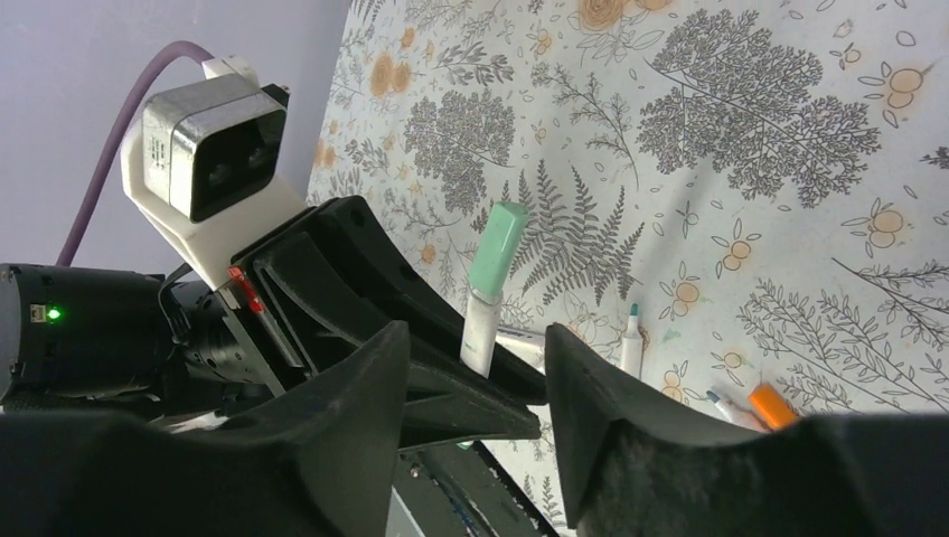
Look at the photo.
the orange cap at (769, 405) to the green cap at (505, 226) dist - 17.7 centimeters
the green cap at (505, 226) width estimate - 1.2 centimeters
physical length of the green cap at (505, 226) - 3.3 centimeters
